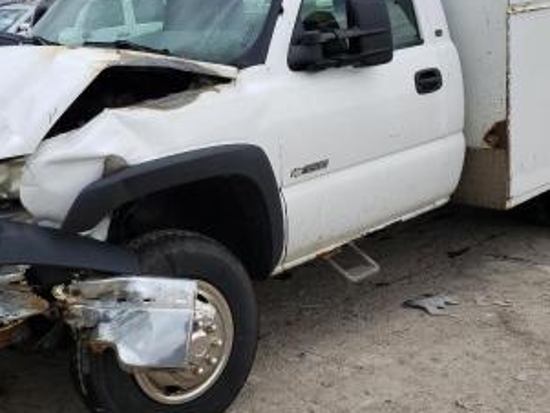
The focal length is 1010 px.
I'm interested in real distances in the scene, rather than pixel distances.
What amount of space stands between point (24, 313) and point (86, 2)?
92.1 inches

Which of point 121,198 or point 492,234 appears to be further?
point 492,234

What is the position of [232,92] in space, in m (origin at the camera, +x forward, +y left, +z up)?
(4.14, 0.17, 0.47)

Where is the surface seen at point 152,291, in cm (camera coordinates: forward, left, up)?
(365, 45, -31)

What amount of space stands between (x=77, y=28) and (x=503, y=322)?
2.67 meters

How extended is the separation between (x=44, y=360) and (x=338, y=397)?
150 centimetres

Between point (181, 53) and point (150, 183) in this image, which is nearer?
point (150, 183)

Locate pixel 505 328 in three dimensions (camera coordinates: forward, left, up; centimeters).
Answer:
(521, -116, -61)

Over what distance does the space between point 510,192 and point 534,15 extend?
38.9 inches

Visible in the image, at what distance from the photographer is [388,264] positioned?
6352 mm

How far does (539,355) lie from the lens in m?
4.83

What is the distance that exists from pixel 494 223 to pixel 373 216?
240 cm

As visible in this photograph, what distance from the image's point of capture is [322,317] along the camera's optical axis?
5.43 metres

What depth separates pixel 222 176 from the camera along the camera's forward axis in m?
4.04

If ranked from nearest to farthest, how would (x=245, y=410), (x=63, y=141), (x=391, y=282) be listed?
(x=63, y=141), (x=245, y=410), (x=391, y=282)

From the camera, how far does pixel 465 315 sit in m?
5.41

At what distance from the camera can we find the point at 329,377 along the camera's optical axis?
463 cm

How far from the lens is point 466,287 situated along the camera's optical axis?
587cm

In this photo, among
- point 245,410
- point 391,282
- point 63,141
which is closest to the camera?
point 63,141

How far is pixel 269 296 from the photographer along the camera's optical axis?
227 inches

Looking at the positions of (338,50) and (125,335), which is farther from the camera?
(338,50)

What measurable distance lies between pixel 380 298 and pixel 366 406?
1451mm

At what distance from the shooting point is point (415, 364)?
4751mm
